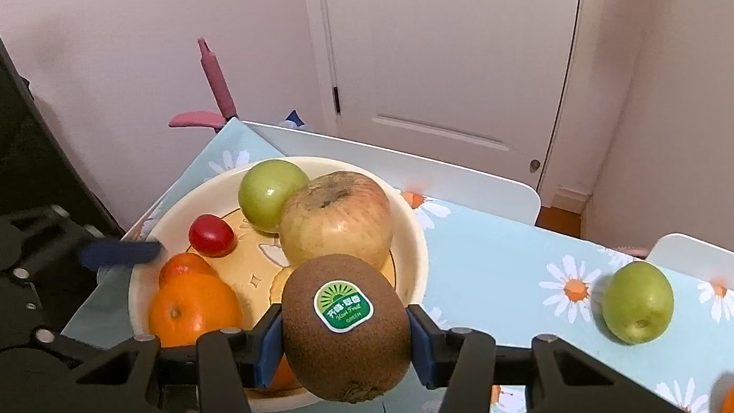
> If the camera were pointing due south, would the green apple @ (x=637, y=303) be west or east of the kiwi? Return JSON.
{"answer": "west"}
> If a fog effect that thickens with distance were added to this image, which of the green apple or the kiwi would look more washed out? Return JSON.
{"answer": "the green apple"}
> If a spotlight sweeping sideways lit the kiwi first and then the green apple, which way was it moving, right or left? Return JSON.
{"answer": "right"}
